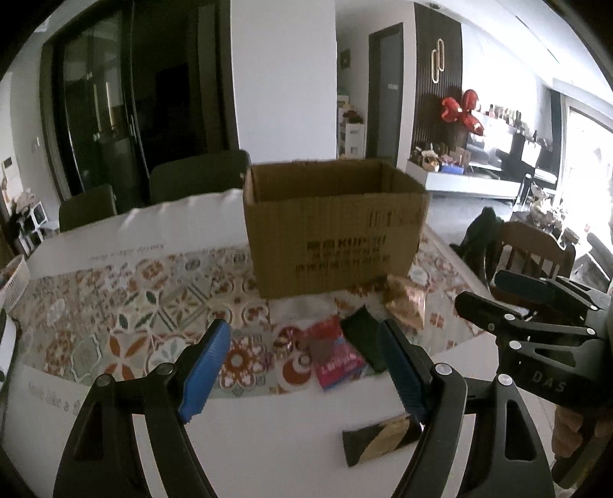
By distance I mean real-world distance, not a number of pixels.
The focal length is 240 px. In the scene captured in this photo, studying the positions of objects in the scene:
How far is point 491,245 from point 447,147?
7.680ft

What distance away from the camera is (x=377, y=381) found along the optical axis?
230 millimetres

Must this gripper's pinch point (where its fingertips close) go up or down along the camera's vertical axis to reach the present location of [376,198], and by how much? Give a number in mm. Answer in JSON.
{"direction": "up", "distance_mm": 103}

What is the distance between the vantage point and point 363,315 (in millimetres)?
292

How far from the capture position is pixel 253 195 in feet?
1.197

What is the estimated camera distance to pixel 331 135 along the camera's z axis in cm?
129.0

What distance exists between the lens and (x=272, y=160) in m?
1.325

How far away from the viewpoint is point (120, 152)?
112.7 centimetres

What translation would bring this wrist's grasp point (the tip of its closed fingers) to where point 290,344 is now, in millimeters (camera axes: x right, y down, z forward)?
(-16, 67, 142)

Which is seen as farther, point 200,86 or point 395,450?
point 200,86

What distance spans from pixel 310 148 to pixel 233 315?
1.269 meters

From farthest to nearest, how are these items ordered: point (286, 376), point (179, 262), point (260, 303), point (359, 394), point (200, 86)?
point (200, 86) → point (179, 262) → point (260, 303) → point (286, 376) → point (359, 394)

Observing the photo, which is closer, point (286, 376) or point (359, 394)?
point (359, 394)

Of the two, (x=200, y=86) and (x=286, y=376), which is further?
(x=200, y=86)

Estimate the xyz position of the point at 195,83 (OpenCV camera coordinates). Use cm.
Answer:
(-67.9, -111.4, 105.9)

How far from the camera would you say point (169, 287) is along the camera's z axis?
349mm

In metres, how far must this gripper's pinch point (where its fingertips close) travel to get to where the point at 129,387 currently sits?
0.096

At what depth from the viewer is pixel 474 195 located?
214.5cm

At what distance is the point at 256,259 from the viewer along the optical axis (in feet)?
0.913

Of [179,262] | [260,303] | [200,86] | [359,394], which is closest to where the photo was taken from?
[359,394]

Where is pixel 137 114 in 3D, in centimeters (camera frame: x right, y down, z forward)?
(-108.1, -94.7, 102.2)

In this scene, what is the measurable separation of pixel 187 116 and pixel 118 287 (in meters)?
1.350

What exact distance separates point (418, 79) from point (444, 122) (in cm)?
57.4

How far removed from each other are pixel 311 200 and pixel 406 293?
0.170 m

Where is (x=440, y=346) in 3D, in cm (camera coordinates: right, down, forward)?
(17.8, 11.3, 25.5)

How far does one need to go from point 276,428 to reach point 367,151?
12.077 ft

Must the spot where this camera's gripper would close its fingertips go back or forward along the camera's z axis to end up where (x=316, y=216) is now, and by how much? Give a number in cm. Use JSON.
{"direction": "forward", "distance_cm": 12.0}
